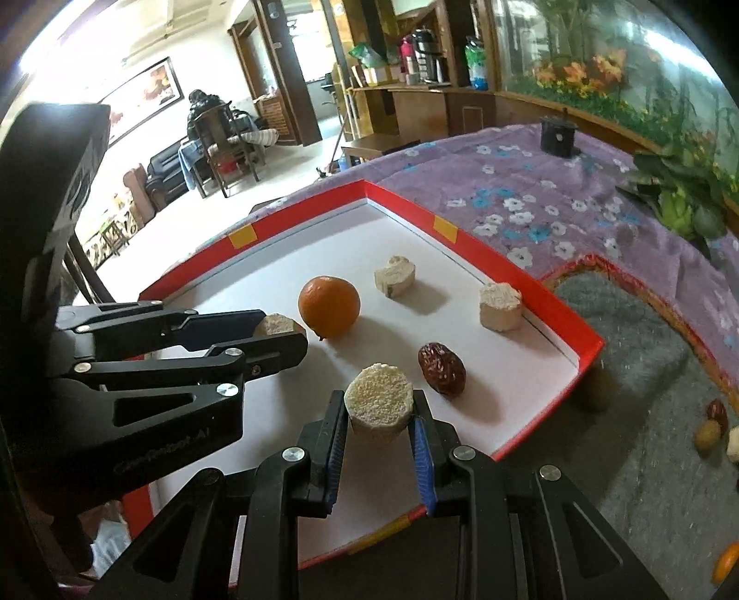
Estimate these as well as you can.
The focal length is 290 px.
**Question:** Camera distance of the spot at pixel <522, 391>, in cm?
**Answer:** 12.9 centimetres

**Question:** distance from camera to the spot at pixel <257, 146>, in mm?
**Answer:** 2657 millimetres

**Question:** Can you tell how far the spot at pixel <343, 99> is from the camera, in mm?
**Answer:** 1607 millimetres

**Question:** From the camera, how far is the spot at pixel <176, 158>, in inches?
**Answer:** 112.3 inches

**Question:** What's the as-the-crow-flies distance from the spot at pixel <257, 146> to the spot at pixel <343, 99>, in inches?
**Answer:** 63.4 inches

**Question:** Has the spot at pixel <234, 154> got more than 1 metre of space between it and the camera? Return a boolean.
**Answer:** True

